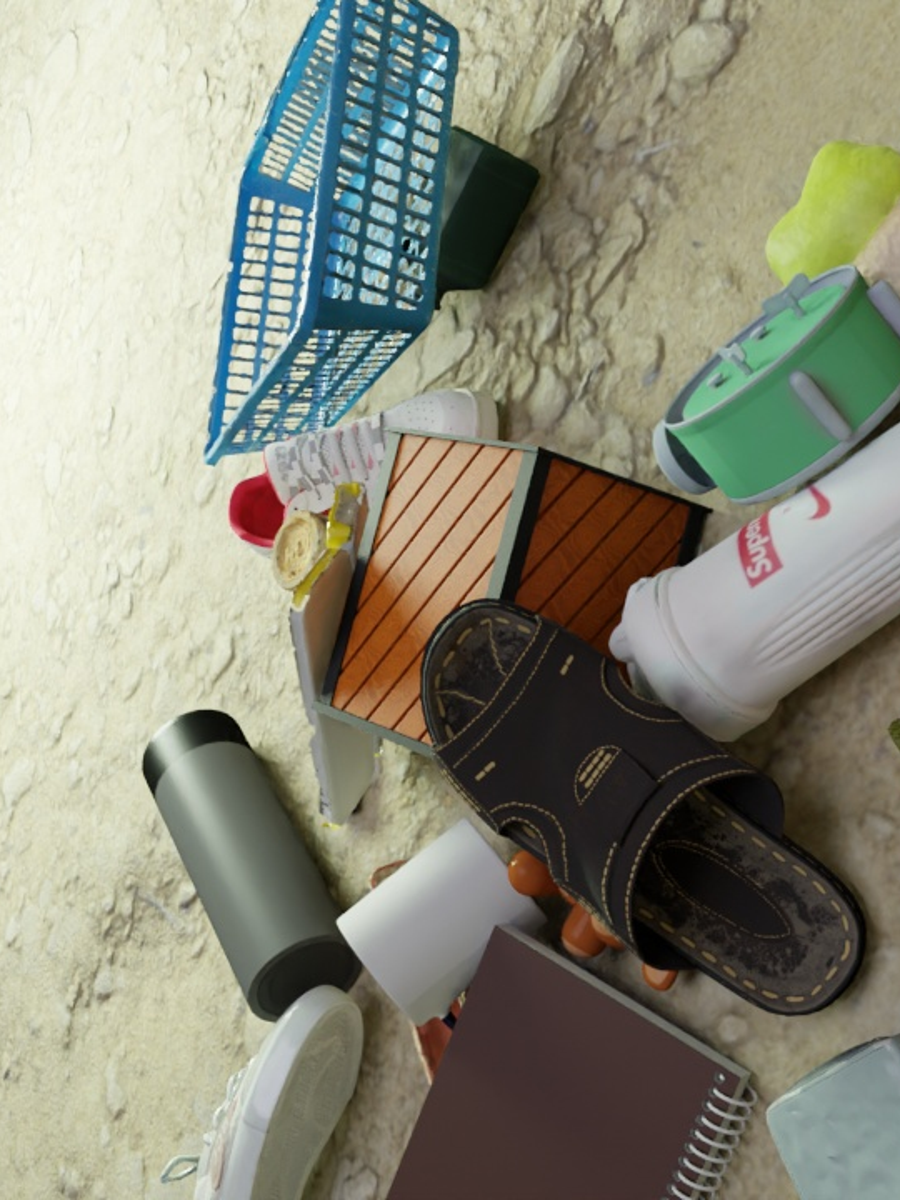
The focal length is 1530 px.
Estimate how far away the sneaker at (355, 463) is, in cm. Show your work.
Edges: (228, 519), (486, 393)
Real size parallel to the image plane ≈ 20.2 cm
Apparent size = √((486 - 228)² + (519 - 393)²) = 287 px
Depth = focal length · real size / apparent size = 1530 · 20.2 / 287 = 107.7 cm
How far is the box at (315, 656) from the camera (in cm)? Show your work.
Edges: (324, 514), (341, 825)
Real size parallel to the image plane ≈ 19.7 cm
Apparent size = √((341 - 324)² + (825 - 514)²) = 311 px
Depth = focal length · real size / apparent size = 1530 · 19.7 / 311 = 96.9 cm
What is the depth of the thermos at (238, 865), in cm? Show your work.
Edges: (181, 715), (309, 991)
Real size parallel to the image plane ≈ 21.8 cm
Apparent size = √((309 - 181)² + (991 - 715)²) = 304 px
Depth = focal length · real size / apparent size = 1530 · 21.8 / 304 = 109.7 cm
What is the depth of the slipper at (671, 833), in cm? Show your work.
Edges: (436, 630), (850, 987)
Real size parallel to the image plane ≈ 26.6 cm
Apparent size = √((850 - 436)² + (987 - 630)²) = 547 px
Depth = focal length · real size / apparent size = 1530 · 26.6 / 547 = 74.4 cm
